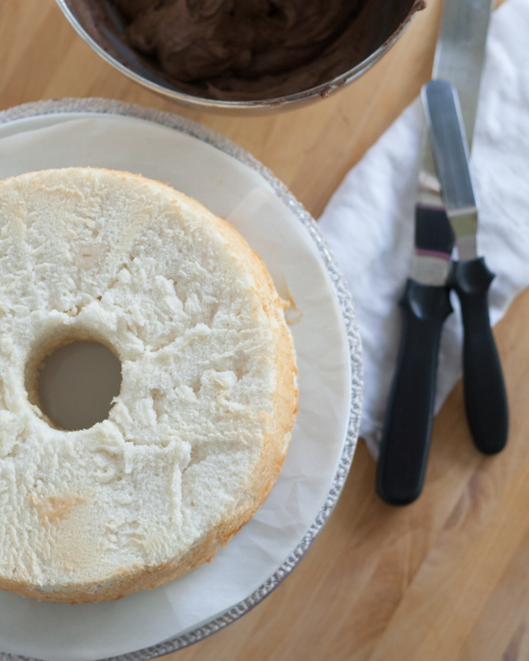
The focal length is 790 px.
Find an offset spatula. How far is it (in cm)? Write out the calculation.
Position in the image: (468, 270)
Endpoints: (440, 80), (494, 452)
Apparent span = sqrt((494 - 440)^2 + (452 - 80)^2) = 376 px
Real span: about 22.1 cm
Distance = focal length * real span / apparent span = 790 * 22.1 / 376 = 46.4 cm
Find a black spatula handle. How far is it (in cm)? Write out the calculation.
Position in the image: (412, 394)
Endpoints: (396, 503), (427, 286)
Apparent span = sqrt((427 - 396)^2 + (503 - 286)^2) = 219 px
Real span: about 12.9 cm
Distance = focal length * real span / apparent span = 790 * 12.9 / 219 = 46.5 cm
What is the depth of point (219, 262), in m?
0.380
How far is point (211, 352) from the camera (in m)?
0.378
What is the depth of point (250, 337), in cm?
37.6
